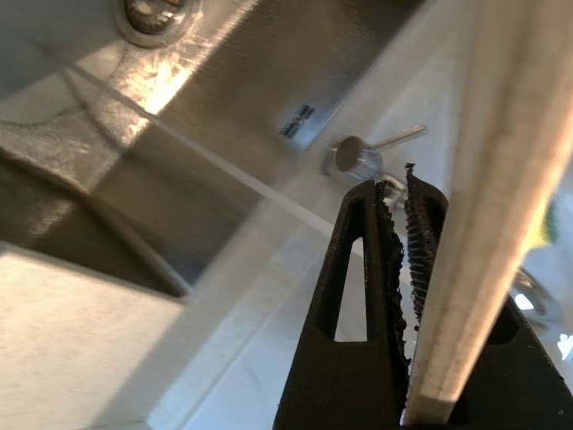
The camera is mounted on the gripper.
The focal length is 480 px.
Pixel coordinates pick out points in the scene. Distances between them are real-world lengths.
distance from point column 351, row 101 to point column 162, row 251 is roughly 29.9 cm
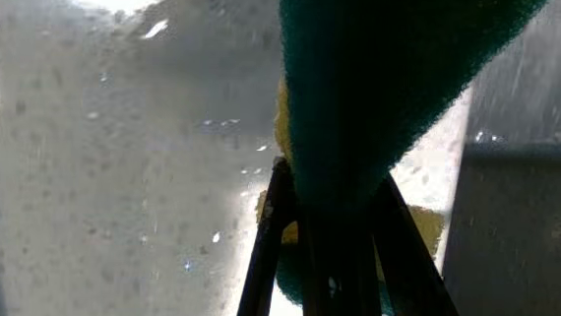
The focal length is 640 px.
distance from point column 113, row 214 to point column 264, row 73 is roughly 6.7 cm
